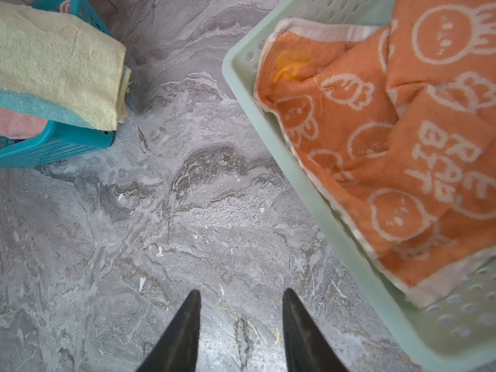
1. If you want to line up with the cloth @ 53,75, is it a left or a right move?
Left
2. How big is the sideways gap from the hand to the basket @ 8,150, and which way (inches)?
Left by 12.5 in
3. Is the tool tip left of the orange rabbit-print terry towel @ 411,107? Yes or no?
Yes
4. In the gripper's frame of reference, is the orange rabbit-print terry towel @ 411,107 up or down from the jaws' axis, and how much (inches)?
Up by 2.5 in
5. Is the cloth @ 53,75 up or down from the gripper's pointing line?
Up
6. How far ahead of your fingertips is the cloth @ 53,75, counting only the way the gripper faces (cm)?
About 20.7 cm
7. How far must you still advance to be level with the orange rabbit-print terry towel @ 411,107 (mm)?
About 115 mm
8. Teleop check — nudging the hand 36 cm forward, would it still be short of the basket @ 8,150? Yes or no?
No
